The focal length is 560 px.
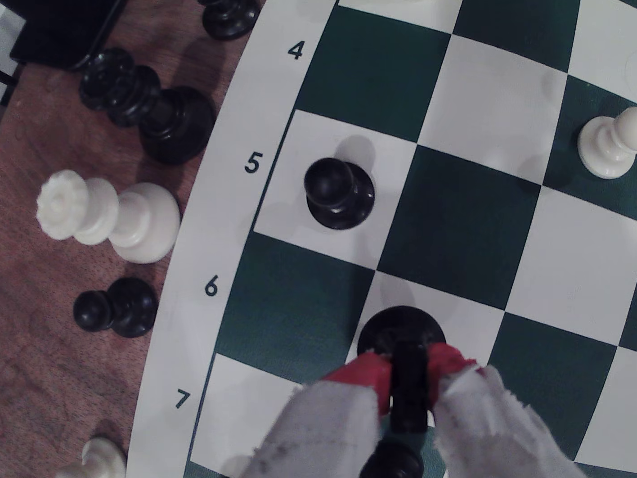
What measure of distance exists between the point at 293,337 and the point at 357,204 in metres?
0.04

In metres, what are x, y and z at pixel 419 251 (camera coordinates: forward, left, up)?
(0.149, -0.027, -0.003)

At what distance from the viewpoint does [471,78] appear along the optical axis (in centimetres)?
15.1

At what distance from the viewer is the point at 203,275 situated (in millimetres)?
158

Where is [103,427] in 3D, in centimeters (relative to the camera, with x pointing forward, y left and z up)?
(16.3, 7.4, -6.3)

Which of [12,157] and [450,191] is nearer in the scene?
[450,191]

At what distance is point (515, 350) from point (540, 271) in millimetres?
23

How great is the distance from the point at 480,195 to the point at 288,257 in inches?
2.19

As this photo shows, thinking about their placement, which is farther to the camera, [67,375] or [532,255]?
[67,375]

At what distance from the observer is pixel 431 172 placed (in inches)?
5.91

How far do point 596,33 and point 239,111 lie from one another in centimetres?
11.5

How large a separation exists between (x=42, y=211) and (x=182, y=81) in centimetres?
7.1

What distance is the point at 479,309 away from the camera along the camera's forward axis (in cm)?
14.5

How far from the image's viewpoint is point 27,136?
0.18 meters

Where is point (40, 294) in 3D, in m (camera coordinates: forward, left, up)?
(0.169, 0.099, -0.019)

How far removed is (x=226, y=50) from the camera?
164 millimetres

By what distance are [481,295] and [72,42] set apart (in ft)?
0.54

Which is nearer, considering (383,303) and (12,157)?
(383,303)

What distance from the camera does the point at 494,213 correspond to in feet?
0.48

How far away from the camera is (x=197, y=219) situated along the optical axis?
0.525 feet

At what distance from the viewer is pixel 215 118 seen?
0.535 ft
